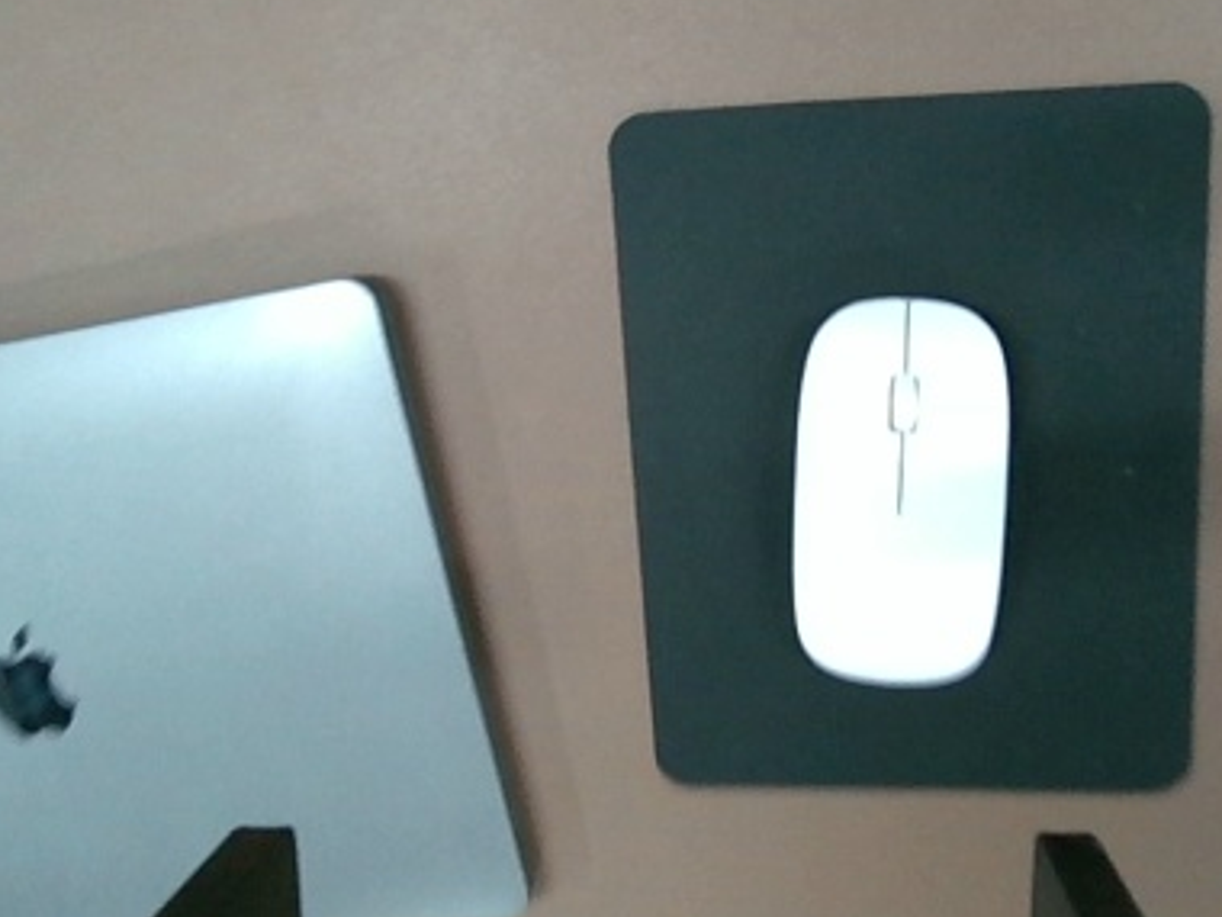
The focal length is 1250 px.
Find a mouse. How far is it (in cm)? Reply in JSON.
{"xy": [902, 477], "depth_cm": 34.1}
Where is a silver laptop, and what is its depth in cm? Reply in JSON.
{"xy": [78, 603], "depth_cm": 39.4}
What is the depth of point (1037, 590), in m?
0.368
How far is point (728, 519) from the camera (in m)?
0.374
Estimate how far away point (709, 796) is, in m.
0.398
